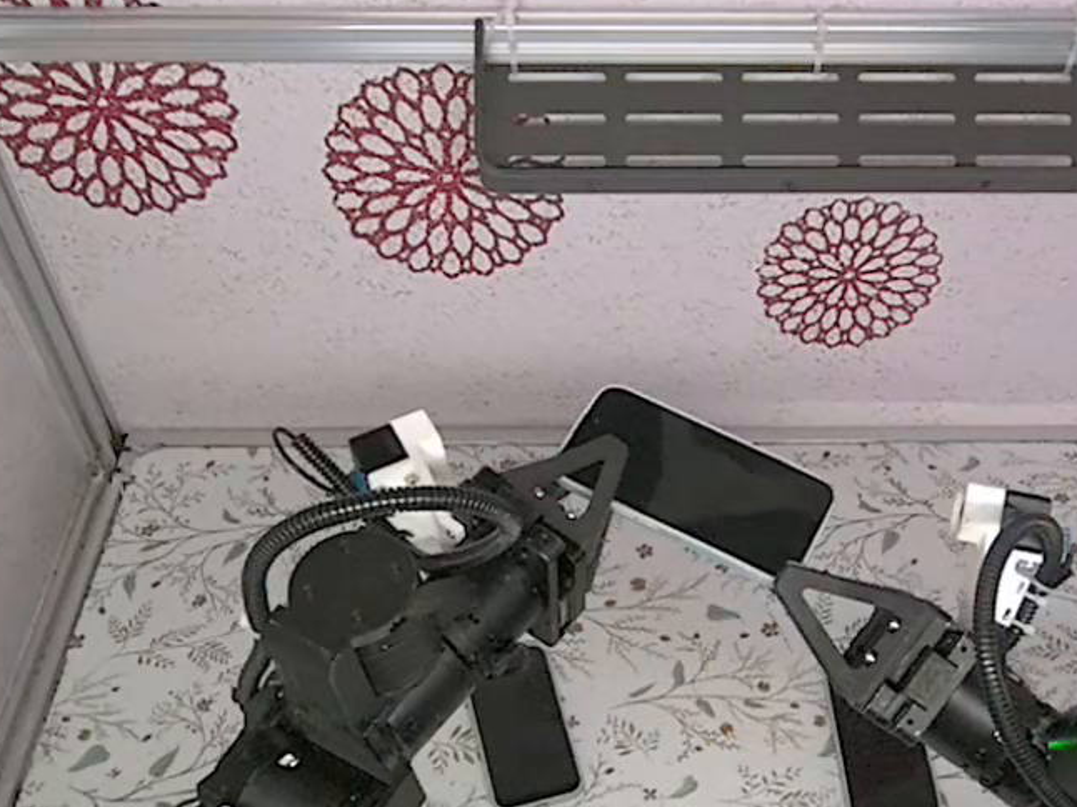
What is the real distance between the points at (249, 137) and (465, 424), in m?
0.486
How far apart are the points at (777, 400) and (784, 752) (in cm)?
40.6
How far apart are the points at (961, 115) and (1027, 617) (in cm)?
47.4
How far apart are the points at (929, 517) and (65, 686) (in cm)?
78.8
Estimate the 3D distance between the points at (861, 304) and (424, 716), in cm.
73.2
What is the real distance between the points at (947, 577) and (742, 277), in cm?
33.6
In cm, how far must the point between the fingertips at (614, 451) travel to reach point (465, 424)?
8.4
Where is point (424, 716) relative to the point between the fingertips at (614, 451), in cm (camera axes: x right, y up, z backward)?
-9.0, -13.6, 9.7
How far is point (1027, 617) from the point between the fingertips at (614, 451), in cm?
24.2
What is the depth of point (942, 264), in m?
1.139
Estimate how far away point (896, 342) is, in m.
1.209
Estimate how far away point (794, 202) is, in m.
1.089
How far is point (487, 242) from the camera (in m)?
1.111
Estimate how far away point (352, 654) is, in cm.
52.7
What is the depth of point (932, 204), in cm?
108.9
